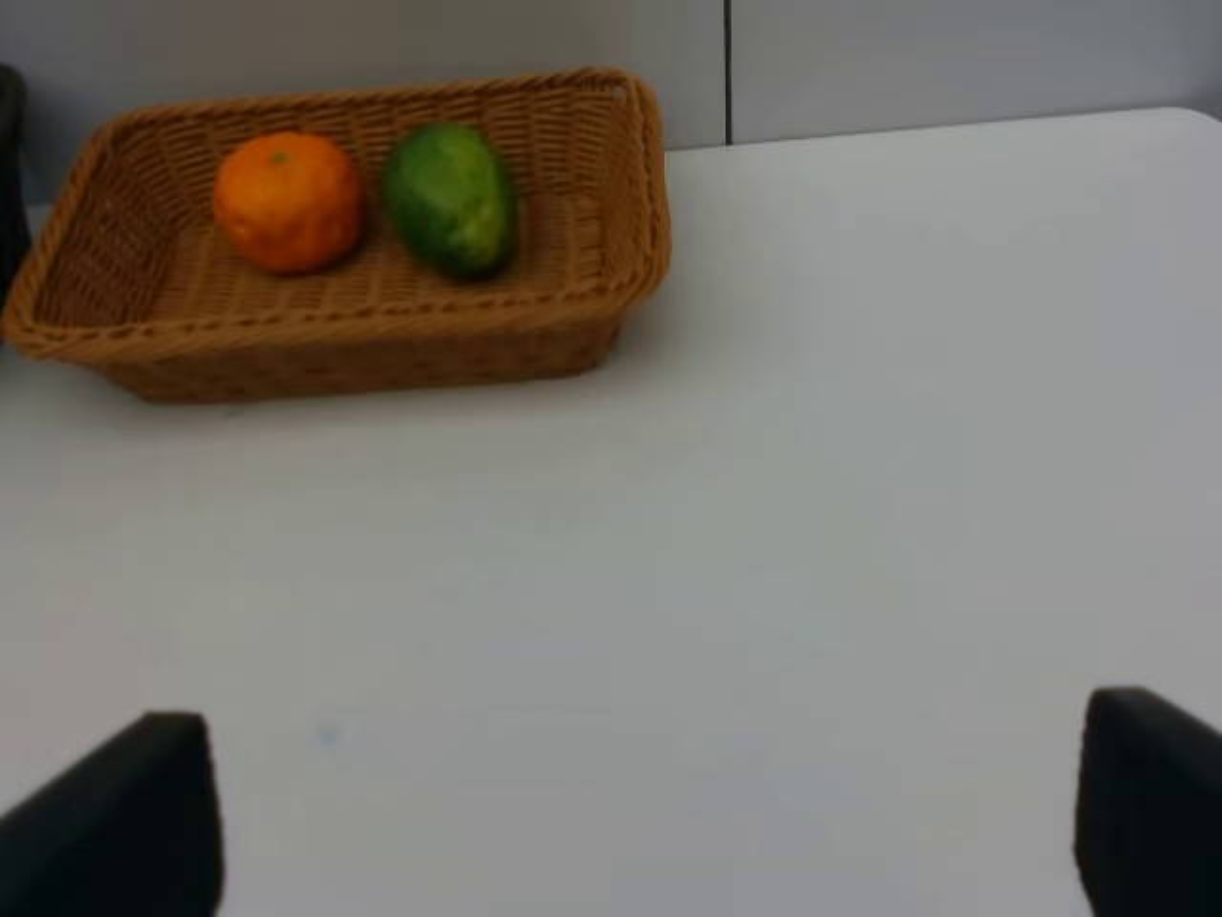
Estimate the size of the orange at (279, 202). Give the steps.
Physical span ~ 7.2 cm
Endpoints: (214, 202), (361, 202)
Span in pixels = 361 - 214 = 147 px
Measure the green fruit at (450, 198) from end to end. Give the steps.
Physical span ~ 7.6 cm
Endpoints: (450, 125), (450, 274)
Span in pixels = 274 - 125 = 149 px
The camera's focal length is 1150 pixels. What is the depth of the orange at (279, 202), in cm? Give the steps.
Depth = focal length * physical span / span in pixels = 1150 * 7.2 / 147 = 56.3 cm
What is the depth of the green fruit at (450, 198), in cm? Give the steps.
Depth = focal length * physical span / span in pixels = 1150 * 7.6 / 149 = 58.7 cm
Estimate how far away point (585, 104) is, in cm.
60.6
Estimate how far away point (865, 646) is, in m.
0.422
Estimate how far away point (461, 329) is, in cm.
47.0
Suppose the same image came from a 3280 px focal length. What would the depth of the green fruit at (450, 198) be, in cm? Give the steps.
Depth = focal length * physical span / span in pixels = 3280 * 7.6 / 149 = 167.3 cm
